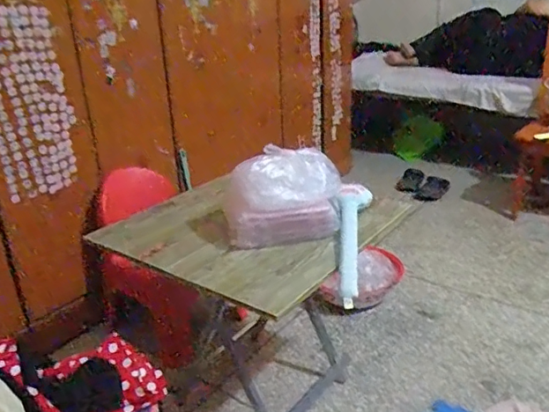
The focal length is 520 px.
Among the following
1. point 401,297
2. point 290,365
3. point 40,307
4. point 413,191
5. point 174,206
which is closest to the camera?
point 40,307

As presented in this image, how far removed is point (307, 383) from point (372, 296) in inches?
15.81

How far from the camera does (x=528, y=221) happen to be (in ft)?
8.005

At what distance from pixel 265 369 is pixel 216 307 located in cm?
49.4

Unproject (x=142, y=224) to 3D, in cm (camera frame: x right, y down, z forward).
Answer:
(-33.5, 4.6, 131.0)

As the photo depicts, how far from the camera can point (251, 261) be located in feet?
3.680

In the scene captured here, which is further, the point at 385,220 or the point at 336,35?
the point at 336,35

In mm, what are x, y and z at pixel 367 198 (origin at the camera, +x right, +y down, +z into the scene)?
(227, -18, 1261)

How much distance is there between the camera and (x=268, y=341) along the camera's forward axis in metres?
1.701

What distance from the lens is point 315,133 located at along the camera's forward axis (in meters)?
2.491

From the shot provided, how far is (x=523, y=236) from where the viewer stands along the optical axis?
7.941ft

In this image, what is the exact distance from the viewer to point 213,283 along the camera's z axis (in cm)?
108.3

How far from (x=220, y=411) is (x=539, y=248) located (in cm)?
162.2

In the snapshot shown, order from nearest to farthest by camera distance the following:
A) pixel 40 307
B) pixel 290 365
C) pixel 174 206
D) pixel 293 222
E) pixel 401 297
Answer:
pixel 40 307 < pixel 293 222 < pixel 174 206 < pixel 290 365 < pixel 401 297

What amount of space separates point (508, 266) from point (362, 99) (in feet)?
3.759

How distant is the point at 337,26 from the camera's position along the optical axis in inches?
89.40

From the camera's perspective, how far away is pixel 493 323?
1722mm

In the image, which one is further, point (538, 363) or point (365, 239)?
point (538, 363)

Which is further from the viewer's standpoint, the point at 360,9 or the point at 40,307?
the point at 360,9

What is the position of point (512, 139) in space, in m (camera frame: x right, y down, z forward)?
(1.141, -0.319, 2.489)

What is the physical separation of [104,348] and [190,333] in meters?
0.226

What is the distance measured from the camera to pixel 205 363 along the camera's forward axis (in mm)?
1483

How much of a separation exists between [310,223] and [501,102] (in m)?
1.716
